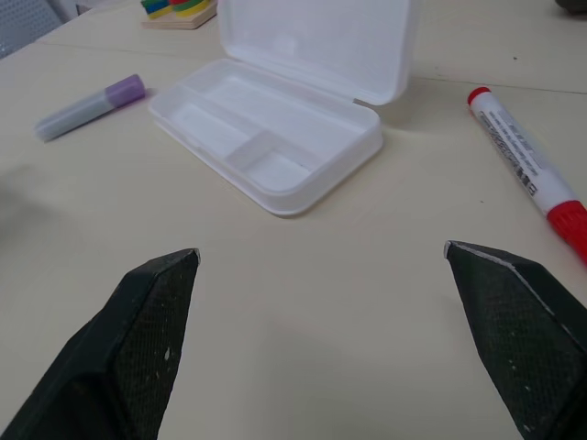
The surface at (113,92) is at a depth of 0.34 meters.
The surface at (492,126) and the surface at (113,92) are 0.32 meters apart.
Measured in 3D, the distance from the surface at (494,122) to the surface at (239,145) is 0.16 meters.
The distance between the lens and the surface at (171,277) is 0.08 meters.
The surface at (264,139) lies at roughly 0.24 meters from the camera.
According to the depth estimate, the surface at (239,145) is 0.25 meters from the camera.
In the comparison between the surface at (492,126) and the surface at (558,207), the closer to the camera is the surface at (558,207).
